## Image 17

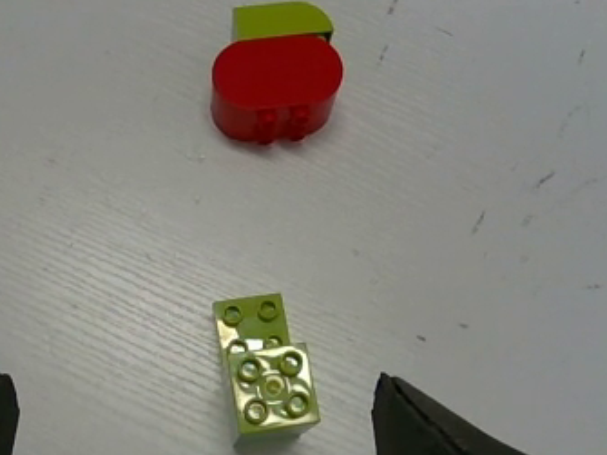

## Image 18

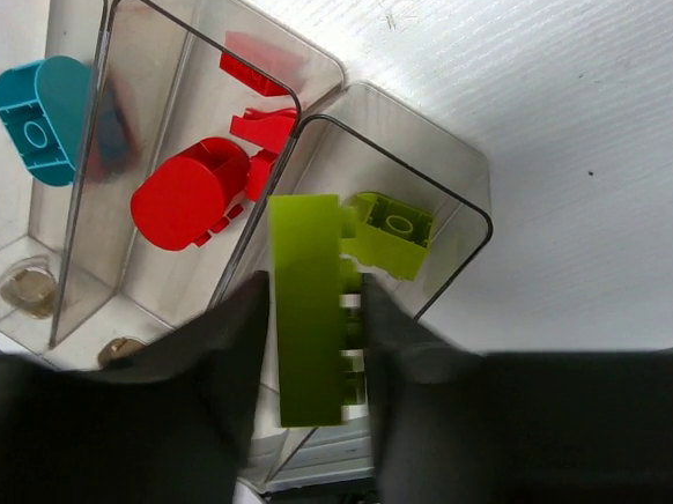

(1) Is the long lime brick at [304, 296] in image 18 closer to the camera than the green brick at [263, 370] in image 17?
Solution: Yes.
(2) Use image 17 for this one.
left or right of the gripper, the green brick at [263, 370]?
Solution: Right.
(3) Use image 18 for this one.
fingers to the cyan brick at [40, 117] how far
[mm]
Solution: Roughly 168 mm.
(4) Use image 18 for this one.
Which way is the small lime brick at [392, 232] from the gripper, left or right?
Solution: Right.
